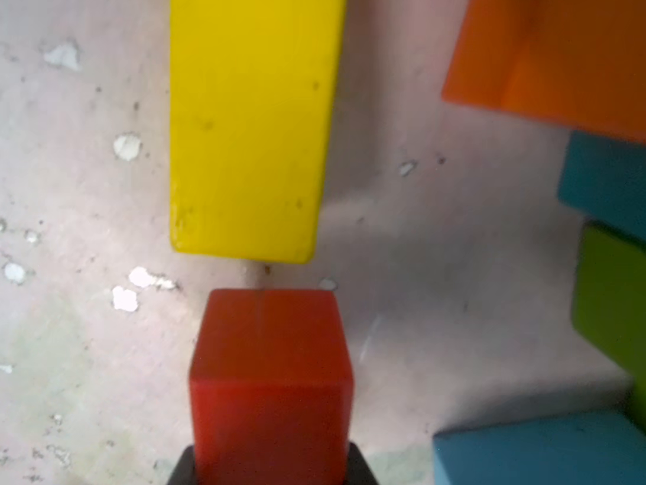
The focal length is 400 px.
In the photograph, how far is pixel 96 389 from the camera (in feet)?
0.380

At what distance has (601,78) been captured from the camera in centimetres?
7.5

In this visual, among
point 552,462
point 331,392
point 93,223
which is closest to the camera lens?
point 331,392

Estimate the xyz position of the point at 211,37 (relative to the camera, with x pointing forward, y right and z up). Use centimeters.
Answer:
(6.6, -1.9, 3.3)

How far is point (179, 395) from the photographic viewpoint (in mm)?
121

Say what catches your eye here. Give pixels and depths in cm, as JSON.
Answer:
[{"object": "red brick", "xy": [272, 356], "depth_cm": 7.6}]

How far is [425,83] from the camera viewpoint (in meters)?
0.099

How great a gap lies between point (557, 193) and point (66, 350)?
0.469 ft

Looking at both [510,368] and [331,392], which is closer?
[331,392]

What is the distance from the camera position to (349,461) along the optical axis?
0.088 meters

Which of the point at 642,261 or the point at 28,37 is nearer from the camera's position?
the point at 28,37

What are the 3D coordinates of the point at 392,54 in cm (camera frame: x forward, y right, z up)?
(9.5, 1.5, 4.1)

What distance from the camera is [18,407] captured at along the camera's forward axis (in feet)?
0.375

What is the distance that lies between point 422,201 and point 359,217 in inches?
0.65

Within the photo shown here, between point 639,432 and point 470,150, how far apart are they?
98 millimetres

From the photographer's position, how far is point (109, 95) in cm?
8.8

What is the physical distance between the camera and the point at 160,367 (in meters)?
0.116

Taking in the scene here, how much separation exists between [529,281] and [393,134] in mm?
56
